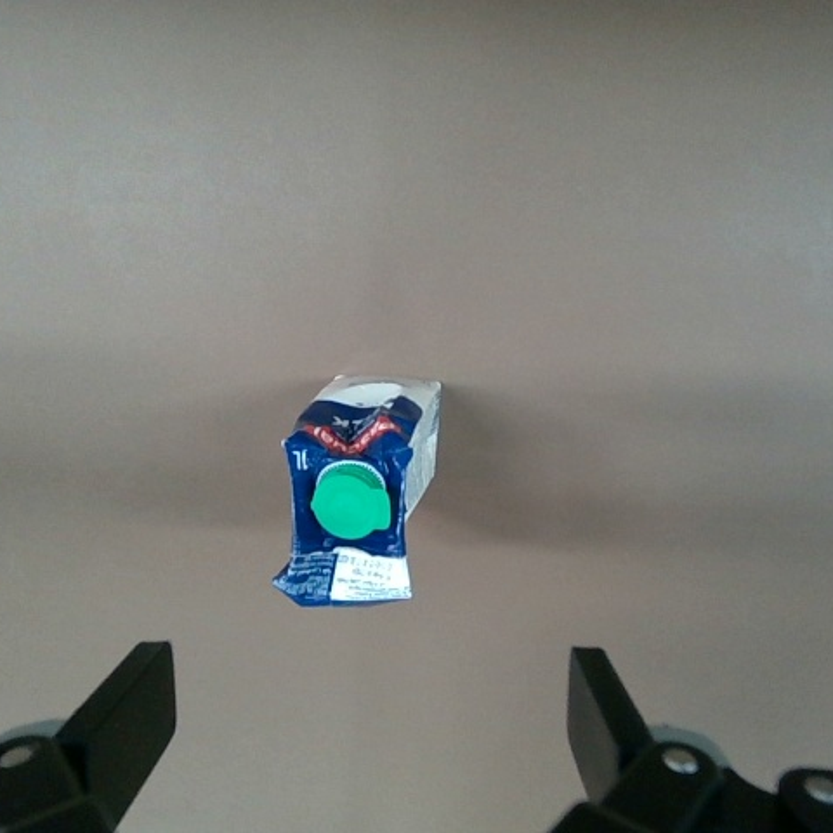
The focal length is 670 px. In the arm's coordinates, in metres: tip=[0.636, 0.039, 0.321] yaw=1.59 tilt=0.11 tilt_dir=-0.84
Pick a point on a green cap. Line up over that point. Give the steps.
Green cap: at (351, 504)
Spot straight below the gripper: (438, 424)
Offset right in the picture ~ -0.029 m
Offset up in the picture ~ 0.001 m
Picture right, in the arm's axes = (cos(yaw), sin(yaw)) = (cos(1.59), sin(1.59)) = (-0.019, 1.000)
Picture up, in the arm's axes = (-sin(yaw), cos(yaw)) = (-1.000, -0.019)
Move = offset right * picture right + offset up * picture up = -0.029 * (-0.019, 1.000) + 0.001 * (-1.000, -0.019) = (0.000, -0.029) m
Goal = tip + move = (0.636, 0.039) + (0.000, -0.029) = (0.636, 0.010) m
Length of the move = sqrt(0.000**2 + (-0.029)**2) = 0.029 m
Lined up before moving (within 0.02 m)? 0.029 >= 0.02, so no
